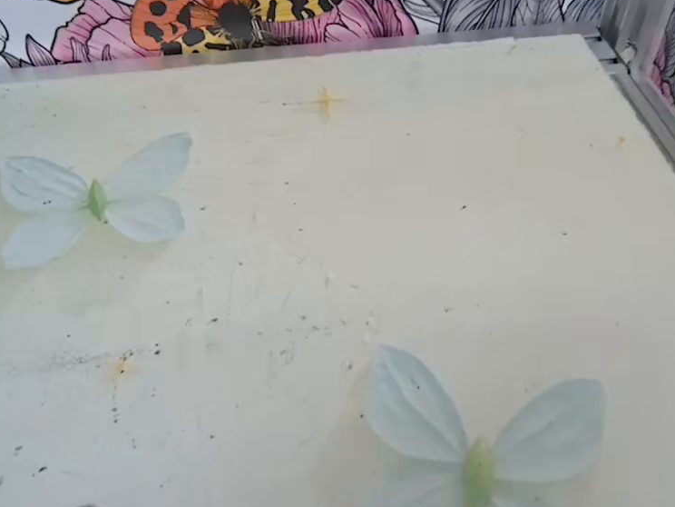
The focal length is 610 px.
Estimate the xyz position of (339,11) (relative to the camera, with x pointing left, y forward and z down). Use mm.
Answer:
(-3, 451, -172)

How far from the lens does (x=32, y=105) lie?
0.40 metres

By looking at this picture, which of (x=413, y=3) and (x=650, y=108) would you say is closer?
(x=650, y=108)

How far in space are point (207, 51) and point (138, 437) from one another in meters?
0.29

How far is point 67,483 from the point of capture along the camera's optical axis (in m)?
0.26

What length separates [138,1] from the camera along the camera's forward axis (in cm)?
43.1

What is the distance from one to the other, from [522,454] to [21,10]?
0.41m

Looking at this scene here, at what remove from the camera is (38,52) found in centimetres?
45.2

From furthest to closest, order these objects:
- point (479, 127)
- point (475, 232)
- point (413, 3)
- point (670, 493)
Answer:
point (413, 3) > point (479, 127) > point (475, 232) > point (670, 493)

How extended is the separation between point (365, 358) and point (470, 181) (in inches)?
4.73

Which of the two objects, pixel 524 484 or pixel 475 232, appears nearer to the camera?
pixel 524 484

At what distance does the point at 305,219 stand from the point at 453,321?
9.7cm

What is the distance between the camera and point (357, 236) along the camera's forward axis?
32.4cm

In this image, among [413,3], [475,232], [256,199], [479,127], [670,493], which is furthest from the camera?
[413,3]

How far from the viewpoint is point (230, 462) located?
0.855ft

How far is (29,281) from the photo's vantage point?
0.32m

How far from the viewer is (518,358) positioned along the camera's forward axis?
0.28 metres

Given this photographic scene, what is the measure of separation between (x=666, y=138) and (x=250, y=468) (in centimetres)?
29.9

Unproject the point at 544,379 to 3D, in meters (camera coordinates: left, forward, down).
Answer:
(-0.094, 0.269, 0.052)

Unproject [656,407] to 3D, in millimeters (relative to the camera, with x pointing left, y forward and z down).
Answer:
(-139, 257, 62)

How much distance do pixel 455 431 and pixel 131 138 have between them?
0.25 metres

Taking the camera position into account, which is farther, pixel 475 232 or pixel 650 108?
pixel 650 108

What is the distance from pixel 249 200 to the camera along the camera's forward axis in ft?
1.13
